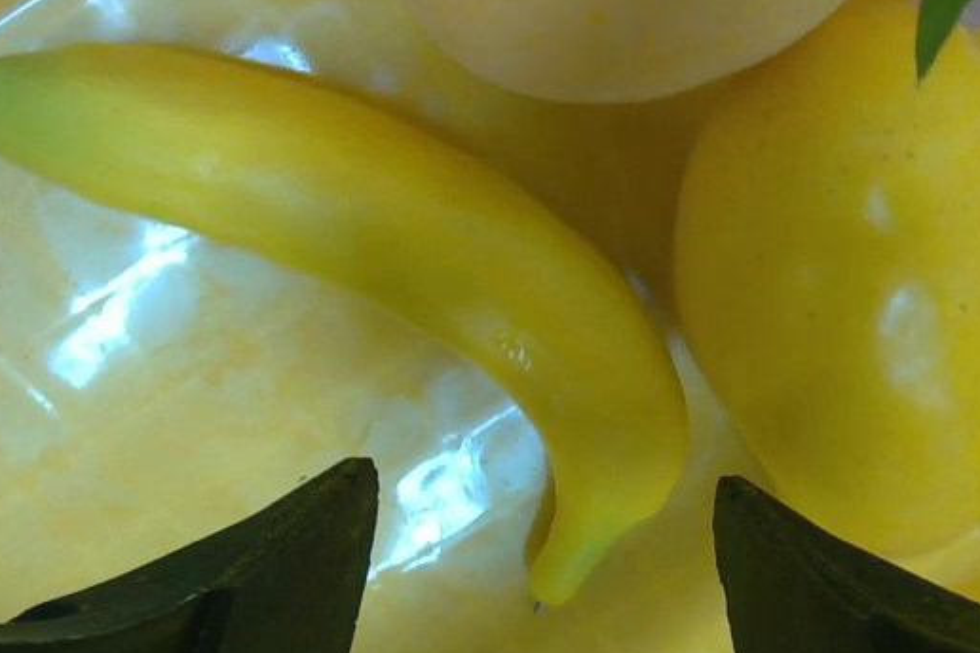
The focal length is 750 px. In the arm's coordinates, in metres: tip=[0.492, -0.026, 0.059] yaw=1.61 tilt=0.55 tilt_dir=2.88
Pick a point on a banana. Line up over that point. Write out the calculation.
Banana: pixel (244, 152)
Spot straight below the gripper: (518, 422)
Gap right in the image ≈ -0.050 m
Gap up in the image ≈ 0.063 m
Image right, in the arm's axes = (cos(yaw), sin(yaw)) = (cos(1.61), sin(1.61)) = (-0.039, 0.999)
Image up, in the arm's axes = (-sin(yaw), cos(yaw)) = (-0.999, -0.039)
Move = gap right · image right + gap up · image up = -0.050 · (-0.039, 0.999) + 0.063 · (-0.999, -0.039) = (-0.061, -0.052) m
New position = tip + move = (0.492, -0.026) + (-0.061, -0.052) = (0.431, -0.078) m
Distance to move = √((-0.061)² + (-0.052)²) = 0.080 m
Already lined up (within 0.02 m)? 0.080 ≥ 0.02, so no
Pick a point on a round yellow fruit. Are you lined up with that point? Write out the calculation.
Round yellow fruit: pixel (868, 295)
Spot straight below the gripper: (518, 422)
Gap right in the image ≈ 0.047 m
Gap up in the image ≈ 0.044 m
Image right, in the arm's axes = (cos(yaw), sin(yaw)) = (cos(1.61), sin(1.61)) = (-0.039, 0.999)
Image up, in the arm's axes = (-sin(yaw), cos(yaw)) = (-0.999, -0.039)
Move = gap right · image right + gap up · image up = 0.047 · (-0.039, 0.999) + 0.044 · (-0.999, -0.039) = (-0.046, 0.045) m
New position = tip + move = (0.492, -0.026) + (-0.046, 0.045) = (0.446, 0.019) m
Distance to move = √((-0.046)² + 0.045²) = 0.064 m
Lined up (within 0.02 m)? 0.064 ≥ 0.02, so no
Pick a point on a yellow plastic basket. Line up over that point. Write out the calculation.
Yellow plastic basket: pixel (135, 380)
Spot straight below the gripper: (518, 422)
Gap right in the image ≈ -0.086 m
Gap up in the image ≈ 0.014 m
Image right, in the arm's axes = (cos(yaw), sin(yaw)) = (cos(1.61), sin(1.61)) = (-0.039, 0.999)
Image up, in the arm's axes = (-sin(yaw), cos(yaw)) = (-0.999, -0.039)
Move = gap right · image right + gap up · image up = -0.086 · (-0.039, 0.999) + 0.014 · (-0.999, -0.039) = (-0.011, -0.086) m
New position = tip + move = (0.492, -0.026) + (-0.011, -0.086) = (0.481, -0.112) m
Distance to move = √((-0.011)² + (-0.086)²) = 0.087 m
Already lined up (within 0.02 m)? 0.087 ≥ 0.02, so no
